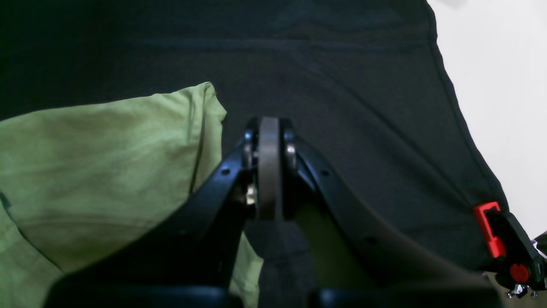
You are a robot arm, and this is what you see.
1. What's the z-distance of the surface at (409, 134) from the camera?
10.3 in.
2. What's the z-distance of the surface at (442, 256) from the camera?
9.2 in.
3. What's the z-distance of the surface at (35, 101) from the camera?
7.7 in.
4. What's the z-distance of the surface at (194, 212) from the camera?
2.5 in.
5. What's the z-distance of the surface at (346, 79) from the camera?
10.3 in.
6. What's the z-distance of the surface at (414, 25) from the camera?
11.9 in.
